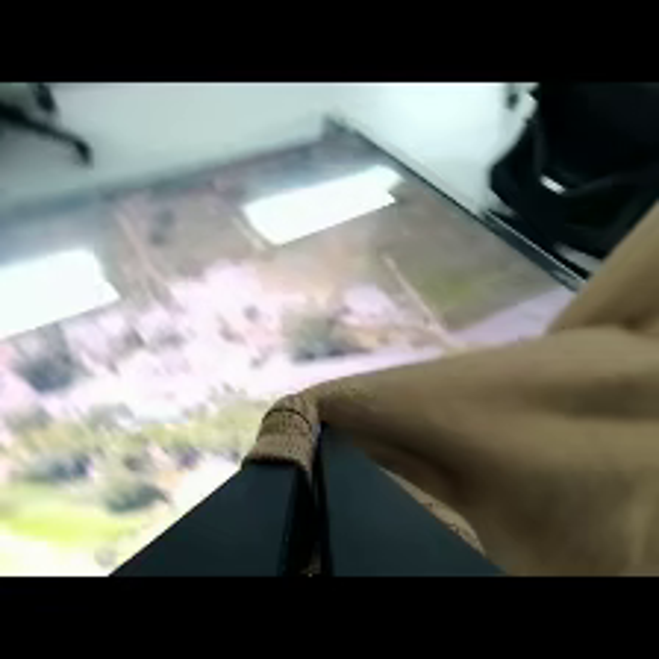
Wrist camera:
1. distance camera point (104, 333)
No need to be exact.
~901 millimeters
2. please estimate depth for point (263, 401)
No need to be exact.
~875 millimeters
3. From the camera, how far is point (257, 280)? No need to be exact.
~1033 millimeters
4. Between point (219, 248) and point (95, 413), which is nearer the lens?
point (95, 413)
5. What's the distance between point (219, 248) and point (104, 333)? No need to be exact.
~248 millimeters
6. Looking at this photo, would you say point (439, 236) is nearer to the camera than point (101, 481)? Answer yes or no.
no
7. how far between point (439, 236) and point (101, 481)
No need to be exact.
~722 millimeters
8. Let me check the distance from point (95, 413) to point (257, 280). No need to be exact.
~328 millimeters
